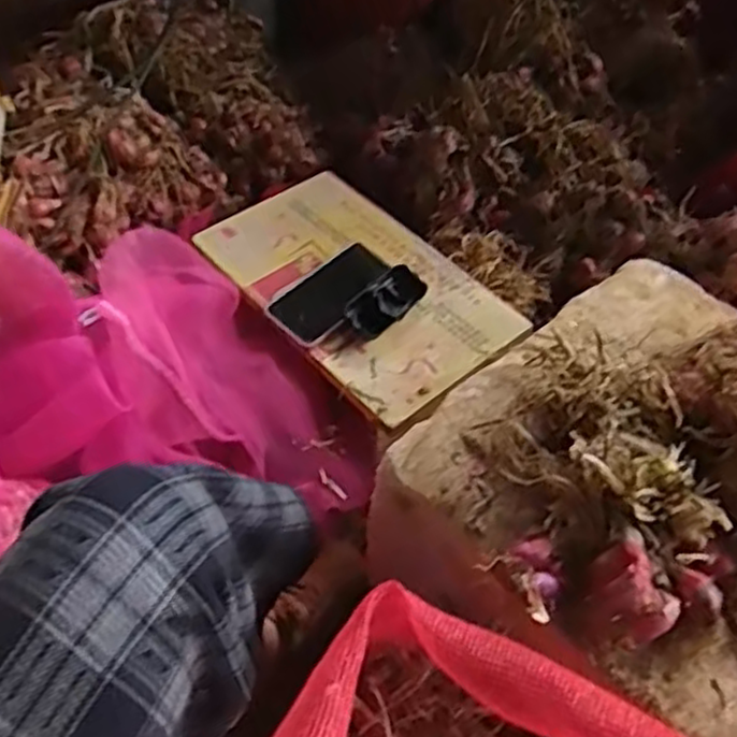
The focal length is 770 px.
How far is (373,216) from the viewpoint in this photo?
1040mm

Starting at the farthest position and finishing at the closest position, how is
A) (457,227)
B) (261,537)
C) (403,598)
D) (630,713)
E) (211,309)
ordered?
1. (457,227)
2. (211,309)
3. (261,537)
4. (403,598)
5. (630,713)

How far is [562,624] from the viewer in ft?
1.842

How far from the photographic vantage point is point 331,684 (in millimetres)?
495

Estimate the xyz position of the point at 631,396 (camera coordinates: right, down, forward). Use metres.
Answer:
(0.209, 0.023, 0.615)

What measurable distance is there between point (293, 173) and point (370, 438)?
1.645ft

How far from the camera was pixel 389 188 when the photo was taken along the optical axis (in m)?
1.126

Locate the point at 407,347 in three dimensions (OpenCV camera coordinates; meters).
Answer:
(0.045, -0.024, 0.893)

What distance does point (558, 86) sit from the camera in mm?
1198

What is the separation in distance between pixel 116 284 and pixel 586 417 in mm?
533

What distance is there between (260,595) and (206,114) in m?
0.814

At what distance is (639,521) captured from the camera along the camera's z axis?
553 mm

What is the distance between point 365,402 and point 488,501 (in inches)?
9.76

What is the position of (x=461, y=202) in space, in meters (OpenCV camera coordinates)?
(0.133, -0.238, 1.111)

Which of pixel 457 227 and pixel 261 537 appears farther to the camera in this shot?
pixel 457 227

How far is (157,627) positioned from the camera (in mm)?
391

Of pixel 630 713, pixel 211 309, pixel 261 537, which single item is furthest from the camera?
pixel 211 309

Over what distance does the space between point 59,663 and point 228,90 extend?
1028 mm

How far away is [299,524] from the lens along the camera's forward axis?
2.130ft

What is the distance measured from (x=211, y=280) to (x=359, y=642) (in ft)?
1.686

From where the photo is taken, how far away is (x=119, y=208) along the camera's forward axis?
1.011m

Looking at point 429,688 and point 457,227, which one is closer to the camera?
point 429,688

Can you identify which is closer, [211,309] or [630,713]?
[630,713]
